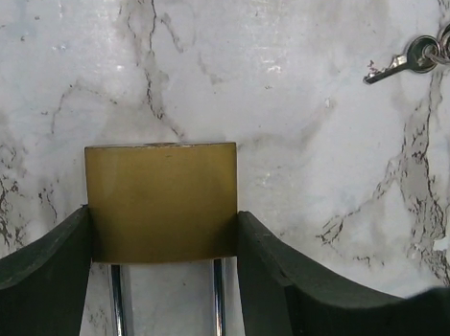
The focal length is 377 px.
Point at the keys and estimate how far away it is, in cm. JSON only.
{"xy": [435, 47], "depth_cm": 15.4}
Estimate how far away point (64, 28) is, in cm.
14.5
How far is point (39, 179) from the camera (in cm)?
15.2
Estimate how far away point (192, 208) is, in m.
0.141
